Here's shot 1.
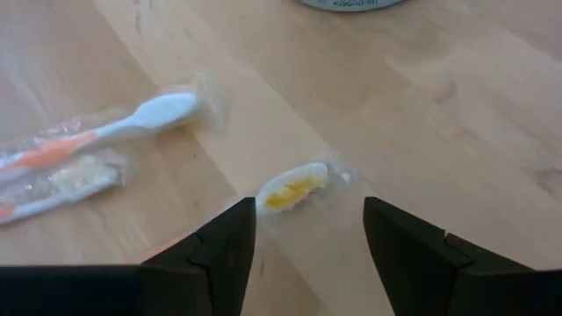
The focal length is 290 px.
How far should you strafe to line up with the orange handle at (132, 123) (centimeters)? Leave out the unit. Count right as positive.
-9.5
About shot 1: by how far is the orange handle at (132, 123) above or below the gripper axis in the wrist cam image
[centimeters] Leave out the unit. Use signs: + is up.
+1.9
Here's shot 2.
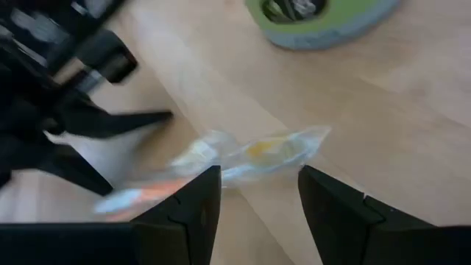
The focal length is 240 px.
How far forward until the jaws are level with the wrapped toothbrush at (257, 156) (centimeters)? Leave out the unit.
3.6
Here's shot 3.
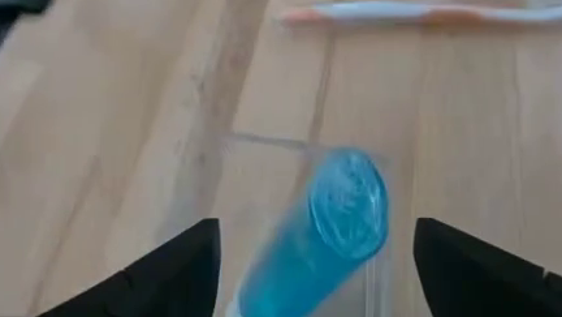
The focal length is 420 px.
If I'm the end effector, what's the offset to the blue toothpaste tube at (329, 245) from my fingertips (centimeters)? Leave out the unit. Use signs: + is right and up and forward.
(+0.3, -0.2, -0.3)
